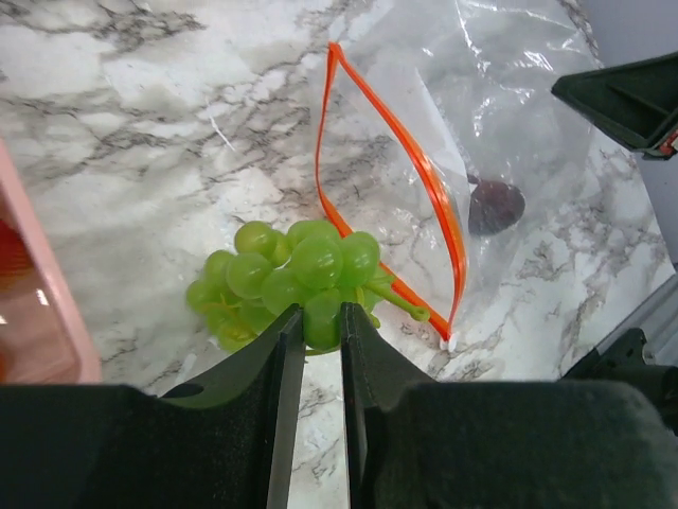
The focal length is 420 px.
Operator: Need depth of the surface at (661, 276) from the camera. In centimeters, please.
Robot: About 56.4 centimeters from the camera.
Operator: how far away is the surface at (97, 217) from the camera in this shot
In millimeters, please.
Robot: Estimated at 230 millimeters.
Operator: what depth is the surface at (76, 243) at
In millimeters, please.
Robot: Somewhere near 223 millimeters.
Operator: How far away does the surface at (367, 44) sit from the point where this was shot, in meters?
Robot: I'd estimate 0.353 meters.
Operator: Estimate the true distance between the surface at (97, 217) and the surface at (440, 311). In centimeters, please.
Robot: approx 25.6 centimeters
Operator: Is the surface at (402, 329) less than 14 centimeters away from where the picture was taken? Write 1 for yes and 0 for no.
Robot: 0
